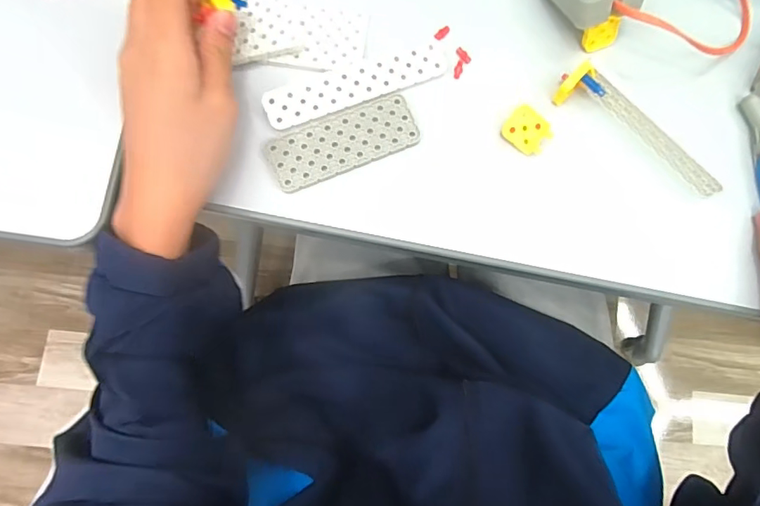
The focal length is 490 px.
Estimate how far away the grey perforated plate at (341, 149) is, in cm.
32.9
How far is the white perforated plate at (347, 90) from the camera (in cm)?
33.3
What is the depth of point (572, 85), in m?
0.331
